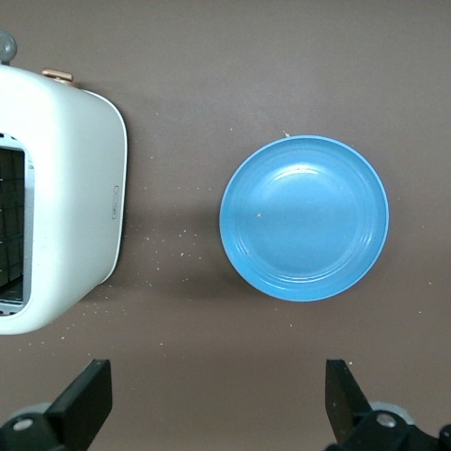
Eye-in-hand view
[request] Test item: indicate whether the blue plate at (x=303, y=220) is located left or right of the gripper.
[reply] Right
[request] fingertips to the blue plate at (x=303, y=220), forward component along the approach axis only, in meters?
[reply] 0.287 meters
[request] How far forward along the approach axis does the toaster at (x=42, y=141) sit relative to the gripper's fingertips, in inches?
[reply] 4.8 inches
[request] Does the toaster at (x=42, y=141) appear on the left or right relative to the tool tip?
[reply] Left
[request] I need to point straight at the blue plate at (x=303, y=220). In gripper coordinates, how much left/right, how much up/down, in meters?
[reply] Right: 0.083 meters and up: 0.049 meters
